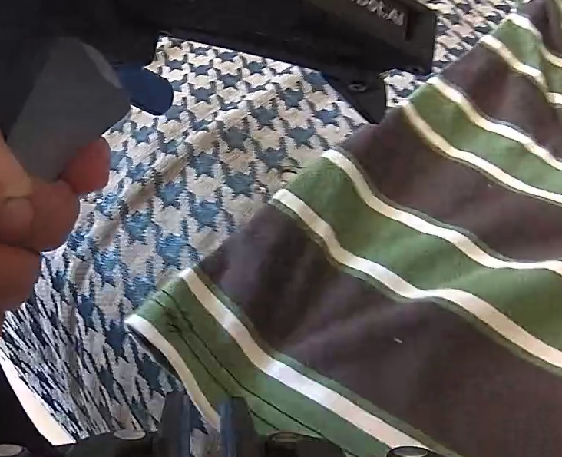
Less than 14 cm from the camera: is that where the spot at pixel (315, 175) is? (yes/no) no
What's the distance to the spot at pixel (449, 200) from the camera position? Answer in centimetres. 22.3
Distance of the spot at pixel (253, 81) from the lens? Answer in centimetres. 31.9
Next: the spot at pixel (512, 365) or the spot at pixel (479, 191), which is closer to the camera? spot at pixel (512, 365)
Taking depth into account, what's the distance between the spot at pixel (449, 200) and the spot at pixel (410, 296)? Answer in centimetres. 5.3
